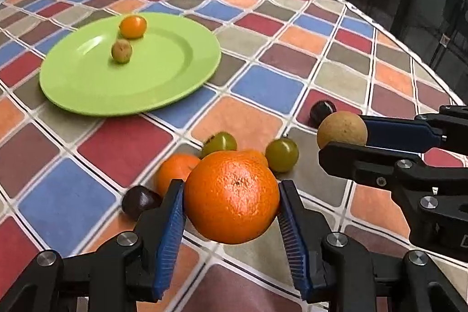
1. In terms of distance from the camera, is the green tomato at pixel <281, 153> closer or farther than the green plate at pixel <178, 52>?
closer
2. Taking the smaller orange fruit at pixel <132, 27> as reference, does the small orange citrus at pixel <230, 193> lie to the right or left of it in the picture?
right
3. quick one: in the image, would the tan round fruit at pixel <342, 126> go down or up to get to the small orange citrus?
down
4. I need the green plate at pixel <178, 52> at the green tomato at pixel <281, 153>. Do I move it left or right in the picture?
right
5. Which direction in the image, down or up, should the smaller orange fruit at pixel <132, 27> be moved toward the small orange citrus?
down
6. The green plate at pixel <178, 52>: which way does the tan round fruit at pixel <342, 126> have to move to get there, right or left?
left
